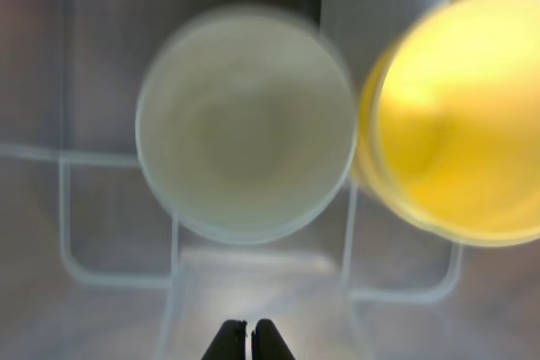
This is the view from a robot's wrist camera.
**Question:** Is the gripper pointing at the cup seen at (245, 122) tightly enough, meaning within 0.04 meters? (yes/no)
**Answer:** yes

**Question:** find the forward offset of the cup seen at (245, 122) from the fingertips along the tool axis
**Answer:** roughly 5.5 inches

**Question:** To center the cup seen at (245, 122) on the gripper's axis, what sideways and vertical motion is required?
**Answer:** right: 0.1 inches, up: 0.9 inches

